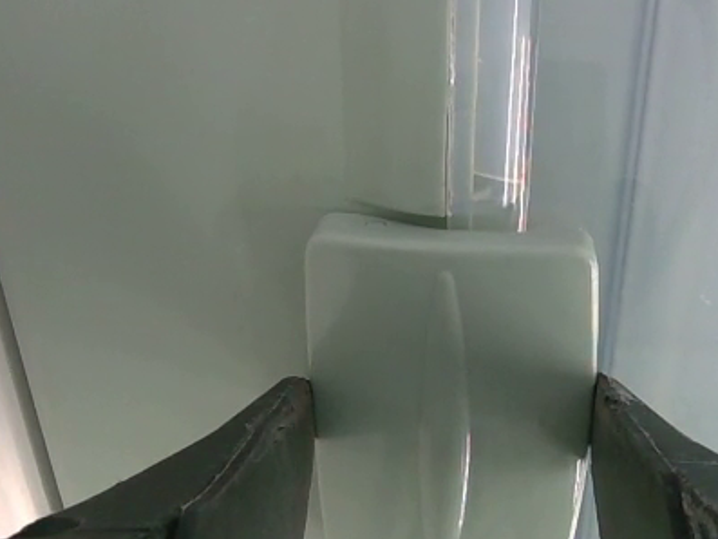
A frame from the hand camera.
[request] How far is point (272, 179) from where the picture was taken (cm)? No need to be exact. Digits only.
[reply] 13
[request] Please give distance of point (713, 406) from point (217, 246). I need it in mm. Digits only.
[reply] 119
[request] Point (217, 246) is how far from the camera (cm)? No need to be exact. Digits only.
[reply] 14
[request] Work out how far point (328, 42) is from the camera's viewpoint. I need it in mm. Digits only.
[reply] 123
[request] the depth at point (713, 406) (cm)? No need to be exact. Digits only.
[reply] 16
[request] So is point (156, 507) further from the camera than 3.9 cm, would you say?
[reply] Yes.
